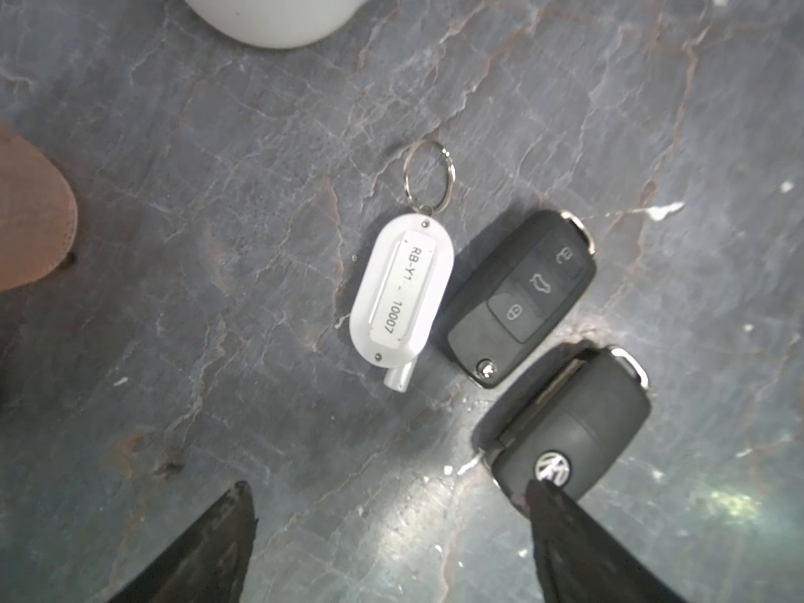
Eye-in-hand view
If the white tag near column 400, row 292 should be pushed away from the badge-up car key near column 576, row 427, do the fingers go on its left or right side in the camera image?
right

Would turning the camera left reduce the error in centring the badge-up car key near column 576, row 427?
no

